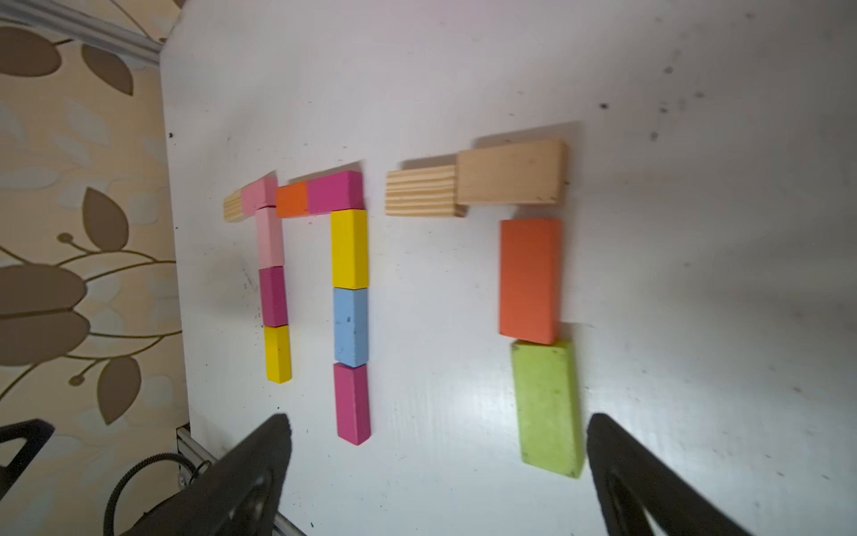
Q: Tell me the width of the green block at pixel (547, 403) in the real world. Reply in plain English.
A: The estimated width of the green block at pixel (547, 403) is 3.3 centimetres.
Q: How long is the green block at pixel (547, 403) at its longest point? Reply in plain English.
A: The actual length of the green block at pixel (547, 403) is close to 6.3 centimetres.
Q: At what distance from the camera does the orange block at pixel (527, 278) appear? Reply in plain English.
A: Relative to the camera, the orange block at pixel (527, 278) sits at a depth of 15.7 centimetres.
